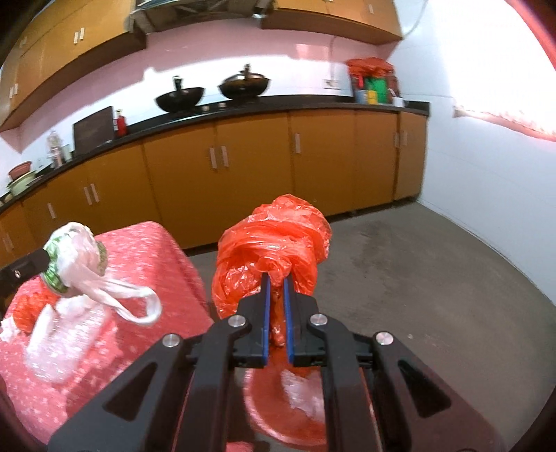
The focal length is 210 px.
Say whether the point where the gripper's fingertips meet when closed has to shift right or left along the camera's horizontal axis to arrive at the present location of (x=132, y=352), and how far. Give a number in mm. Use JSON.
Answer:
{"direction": "left", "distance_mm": 190}

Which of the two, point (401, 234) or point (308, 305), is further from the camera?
point (401, 234)

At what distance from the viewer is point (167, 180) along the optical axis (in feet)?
3.208

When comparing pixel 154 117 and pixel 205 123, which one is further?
pixel 154 117

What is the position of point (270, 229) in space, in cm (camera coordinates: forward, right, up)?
(13.7, -0.4, -0.2)

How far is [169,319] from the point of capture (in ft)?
1.139

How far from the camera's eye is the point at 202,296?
2.256ft

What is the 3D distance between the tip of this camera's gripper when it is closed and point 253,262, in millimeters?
21

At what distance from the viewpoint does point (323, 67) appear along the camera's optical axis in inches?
54.75

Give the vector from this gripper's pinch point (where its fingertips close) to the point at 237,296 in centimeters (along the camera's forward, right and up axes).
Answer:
(-0.2, -2.6, -0.7)

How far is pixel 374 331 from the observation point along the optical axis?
0.687m

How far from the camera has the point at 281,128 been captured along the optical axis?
3.363 feet

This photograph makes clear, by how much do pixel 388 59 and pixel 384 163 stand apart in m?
1.158

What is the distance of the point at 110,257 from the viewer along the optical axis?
37.5cm

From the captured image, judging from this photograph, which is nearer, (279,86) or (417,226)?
(417,226)

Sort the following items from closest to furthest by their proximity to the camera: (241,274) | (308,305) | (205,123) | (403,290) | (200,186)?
(308,305), (241,274), (403,290), (205,123), (200,186)

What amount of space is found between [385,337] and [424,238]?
1.410 m

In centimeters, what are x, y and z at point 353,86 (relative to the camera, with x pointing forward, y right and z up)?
(144.6, 65.4, 119.4)

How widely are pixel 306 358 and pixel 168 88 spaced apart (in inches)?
67.87

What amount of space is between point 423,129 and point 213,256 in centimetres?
178.5

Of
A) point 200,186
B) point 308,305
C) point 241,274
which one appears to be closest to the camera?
point 308,305

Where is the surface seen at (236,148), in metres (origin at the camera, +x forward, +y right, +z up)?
(1.014, -0.204, 0.391)

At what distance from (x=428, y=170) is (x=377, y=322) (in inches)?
54.06

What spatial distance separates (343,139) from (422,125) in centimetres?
78.6

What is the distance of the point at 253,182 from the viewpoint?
1.122 m

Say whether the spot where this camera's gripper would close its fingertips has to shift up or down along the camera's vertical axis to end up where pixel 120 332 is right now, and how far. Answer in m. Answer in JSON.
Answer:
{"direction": "down", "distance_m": 0.112}

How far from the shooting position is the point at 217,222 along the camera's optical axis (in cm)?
116.9
